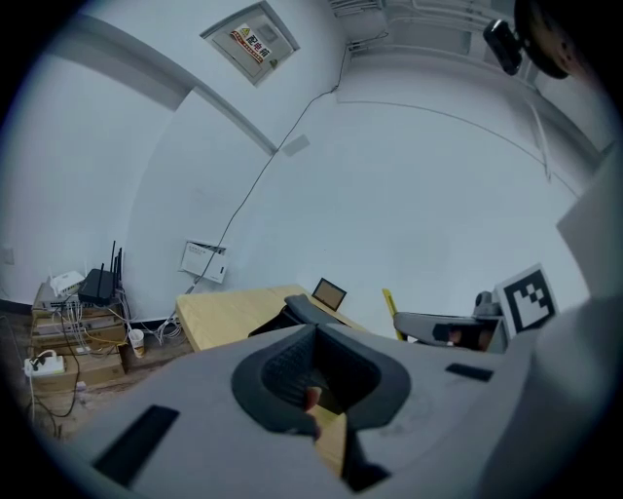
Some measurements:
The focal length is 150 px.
Prompt: Distance of the surface at (359, 119) from the lens?
Response: about 79.3 cm

Prompt: Please tell me the depth of the surface at (333, 239) as seen from the camera.
Response: about 76.5 cm

Prompt: Depth reading at the surface at (370, 316)?
Response: about 63.5 cm

Prompt: From where this photo was taken, how far away is the surface at (259, 216)?
Response: about 101.2 cm

Prompt: Under 34 cm from the camera, the knife near (390, 310)?
Response: yes

Prompt: farther from camera: the surface at (370, 253) or the surface at (288, 250)?
Response: the surface at (288, 250)

Prompt: So how far away from us is the surface at (395, 325) in this picture?
Response: about 17.0 cm

